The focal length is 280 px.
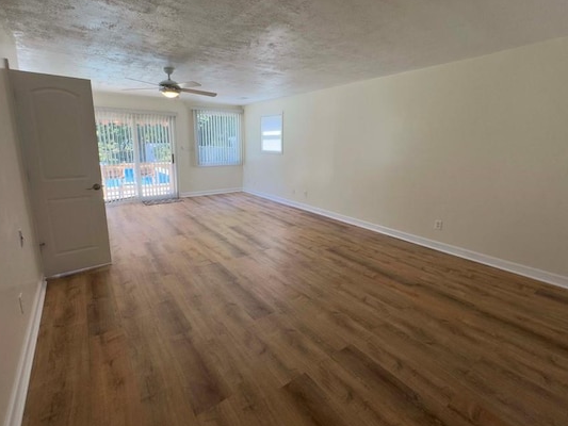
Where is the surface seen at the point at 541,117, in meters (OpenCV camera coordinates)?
(2.58, -0.97, 2.77)

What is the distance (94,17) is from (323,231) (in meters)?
3.75

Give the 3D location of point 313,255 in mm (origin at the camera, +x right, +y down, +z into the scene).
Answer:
(378, 530, 3586)

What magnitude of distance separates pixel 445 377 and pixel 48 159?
152 inches

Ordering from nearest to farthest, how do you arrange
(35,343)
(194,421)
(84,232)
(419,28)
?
1. (194,421)
2. (35,343)
3. (419,28)
4. (84,232)

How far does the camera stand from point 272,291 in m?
2.72

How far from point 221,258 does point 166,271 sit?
0.64 meters

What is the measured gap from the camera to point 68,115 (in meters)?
2.74

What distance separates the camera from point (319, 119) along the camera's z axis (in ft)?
17.2

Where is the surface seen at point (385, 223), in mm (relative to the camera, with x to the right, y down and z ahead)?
(1598, 146, 4415)

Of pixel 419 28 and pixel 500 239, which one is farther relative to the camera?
pixel 500 239

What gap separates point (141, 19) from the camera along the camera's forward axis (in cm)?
215

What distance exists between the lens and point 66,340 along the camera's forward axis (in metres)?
2.01

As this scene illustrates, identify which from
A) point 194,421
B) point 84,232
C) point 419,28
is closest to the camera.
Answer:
point 194,421

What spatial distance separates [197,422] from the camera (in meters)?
1.47

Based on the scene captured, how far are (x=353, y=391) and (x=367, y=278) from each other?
146cm

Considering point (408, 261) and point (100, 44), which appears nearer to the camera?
point (100, 44)

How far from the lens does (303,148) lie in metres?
5.70

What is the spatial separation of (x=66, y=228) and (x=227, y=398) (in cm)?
258

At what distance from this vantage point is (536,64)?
2723 mm

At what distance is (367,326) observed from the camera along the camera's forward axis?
88.1 inches

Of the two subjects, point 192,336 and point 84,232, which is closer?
point 192,336

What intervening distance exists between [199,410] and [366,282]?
1936 millimetres
